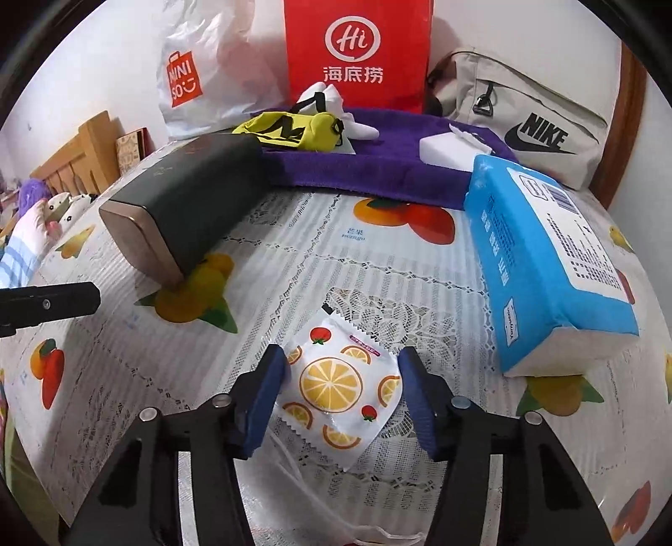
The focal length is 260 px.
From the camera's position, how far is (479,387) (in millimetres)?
112

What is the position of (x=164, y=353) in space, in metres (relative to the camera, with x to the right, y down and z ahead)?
(-0.102, 0.039, 0.120)

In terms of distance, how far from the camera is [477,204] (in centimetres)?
17.0

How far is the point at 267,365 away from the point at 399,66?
1.373 feet

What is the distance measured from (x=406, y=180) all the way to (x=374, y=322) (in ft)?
0.413

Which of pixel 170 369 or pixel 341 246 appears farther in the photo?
pixel 341 246

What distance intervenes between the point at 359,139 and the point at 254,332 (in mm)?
260

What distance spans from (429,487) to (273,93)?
0.527 meters

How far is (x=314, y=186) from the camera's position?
210 mm

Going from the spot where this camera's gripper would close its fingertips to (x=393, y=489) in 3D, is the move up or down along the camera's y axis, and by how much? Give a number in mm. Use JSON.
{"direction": "down", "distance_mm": 50}

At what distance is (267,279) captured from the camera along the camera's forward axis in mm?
158

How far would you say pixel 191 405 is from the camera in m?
0.104

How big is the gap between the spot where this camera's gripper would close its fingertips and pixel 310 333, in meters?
0.021

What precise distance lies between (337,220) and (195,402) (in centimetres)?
15.7

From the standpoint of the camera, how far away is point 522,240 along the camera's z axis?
10.6 centimetres

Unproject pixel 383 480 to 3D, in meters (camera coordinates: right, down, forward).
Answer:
(0.018, 0.083, 0.086)

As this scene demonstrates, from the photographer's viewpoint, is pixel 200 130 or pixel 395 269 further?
pixel 200 130

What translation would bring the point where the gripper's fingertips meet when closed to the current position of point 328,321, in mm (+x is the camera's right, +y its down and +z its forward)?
(-8, -17, 9)

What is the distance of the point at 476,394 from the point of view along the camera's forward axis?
110 millimetres

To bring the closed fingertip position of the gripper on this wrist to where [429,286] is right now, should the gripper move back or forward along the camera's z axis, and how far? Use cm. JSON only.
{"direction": "forward", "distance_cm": 2.6}

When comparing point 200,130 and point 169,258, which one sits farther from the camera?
point 200,130

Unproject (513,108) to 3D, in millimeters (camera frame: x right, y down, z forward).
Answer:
(262, -269, 258)

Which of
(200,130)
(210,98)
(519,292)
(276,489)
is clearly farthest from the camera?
(200,130)

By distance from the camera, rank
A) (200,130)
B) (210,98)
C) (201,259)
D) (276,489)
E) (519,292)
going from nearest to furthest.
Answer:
(276,489) < (519,292) < (201,259) < (210,98) < (200,130)

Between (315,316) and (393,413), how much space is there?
6.5cm

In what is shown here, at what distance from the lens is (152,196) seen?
0.116m

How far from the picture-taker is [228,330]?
0.133 m
